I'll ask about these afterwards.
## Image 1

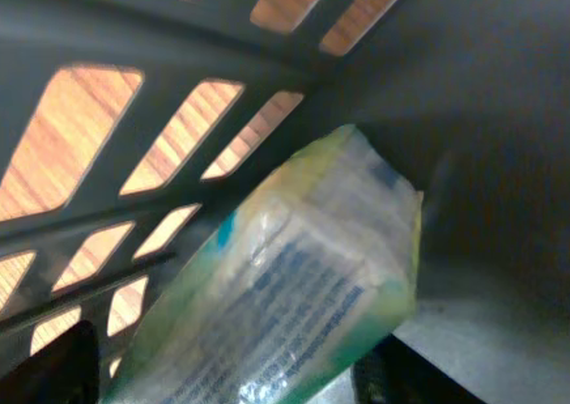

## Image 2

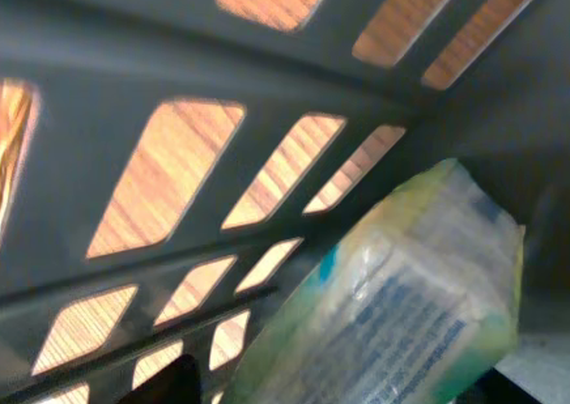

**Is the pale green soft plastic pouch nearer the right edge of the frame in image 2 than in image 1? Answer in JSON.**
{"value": "yes"}

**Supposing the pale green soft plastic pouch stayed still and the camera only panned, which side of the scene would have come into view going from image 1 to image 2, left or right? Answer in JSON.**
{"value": "left"}

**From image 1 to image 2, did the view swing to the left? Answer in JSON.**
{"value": "yes"}

